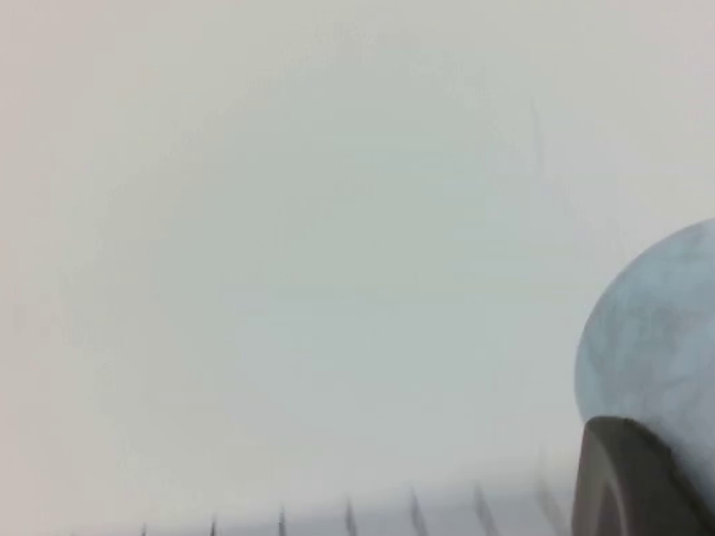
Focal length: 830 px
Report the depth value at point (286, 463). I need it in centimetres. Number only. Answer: 53.7
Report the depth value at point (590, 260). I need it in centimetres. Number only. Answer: 53.2
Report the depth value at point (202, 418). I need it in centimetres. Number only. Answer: 51.2
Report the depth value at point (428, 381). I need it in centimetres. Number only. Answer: 53.9
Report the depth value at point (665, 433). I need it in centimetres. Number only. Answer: 11.0
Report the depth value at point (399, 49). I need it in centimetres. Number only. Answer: 45.4
